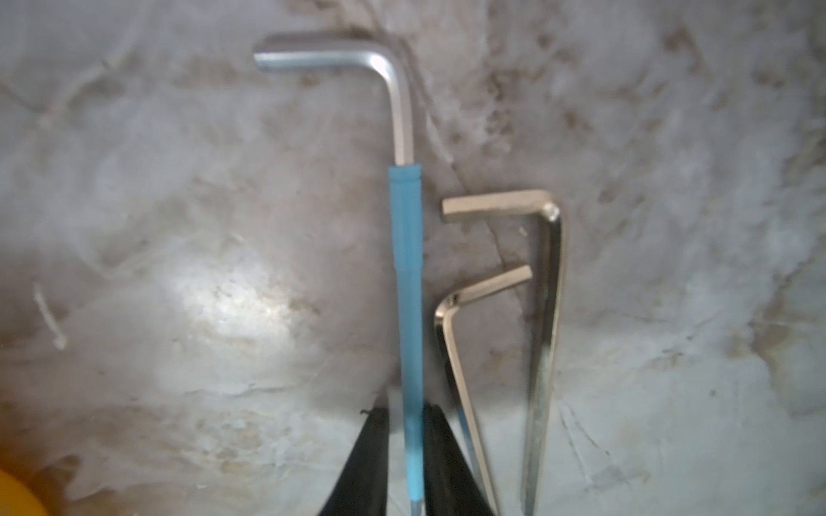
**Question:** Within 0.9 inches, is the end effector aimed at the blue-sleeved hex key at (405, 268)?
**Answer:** nope

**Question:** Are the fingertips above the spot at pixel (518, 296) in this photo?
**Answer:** nope

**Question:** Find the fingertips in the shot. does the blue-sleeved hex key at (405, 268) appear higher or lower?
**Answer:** higher

